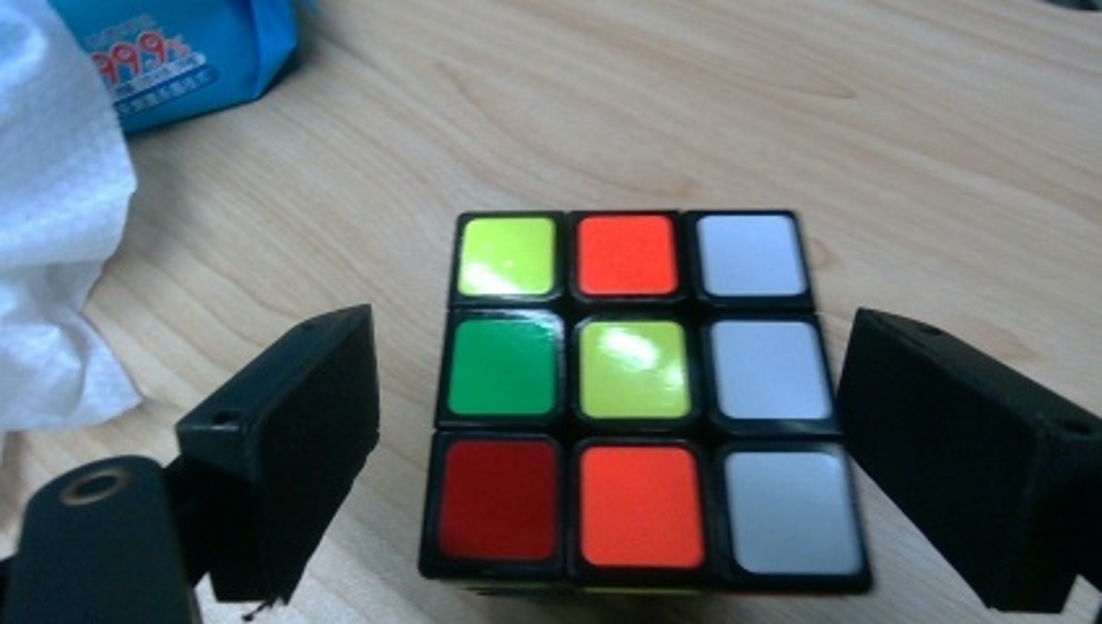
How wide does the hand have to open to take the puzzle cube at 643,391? About 0.053 m
